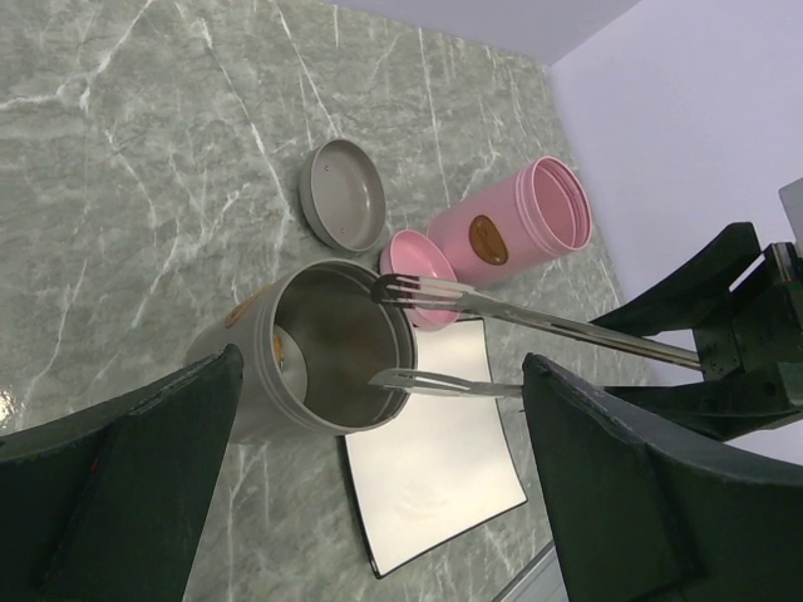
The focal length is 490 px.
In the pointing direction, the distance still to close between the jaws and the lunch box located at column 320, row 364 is 14 centimetres.
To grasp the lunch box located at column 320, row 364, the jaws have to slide left.
